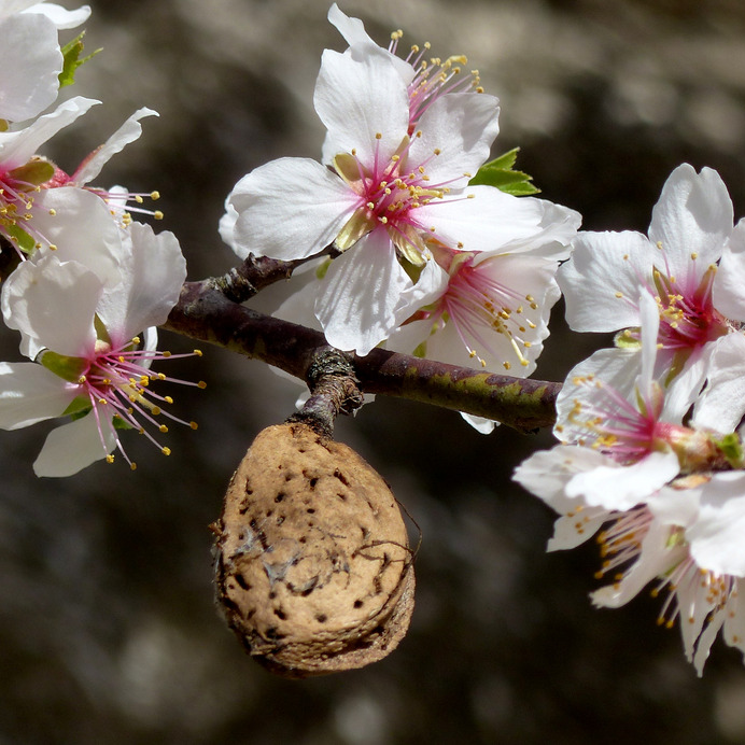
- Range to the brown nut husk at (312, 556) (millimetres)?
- 159 millimetres.
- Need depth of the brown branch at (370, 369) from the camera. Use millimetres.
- 189 millimetres.
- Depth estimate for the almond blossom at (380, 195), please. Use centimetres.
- 19.1 centimetres.
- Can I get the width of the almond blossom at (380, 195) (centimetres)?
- 3.7 centimetres.
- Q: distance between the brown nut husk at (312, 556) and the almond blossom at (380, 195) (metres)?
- 0.058 metres.
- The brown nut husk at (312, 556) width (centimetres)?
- 2.3 centimetres.
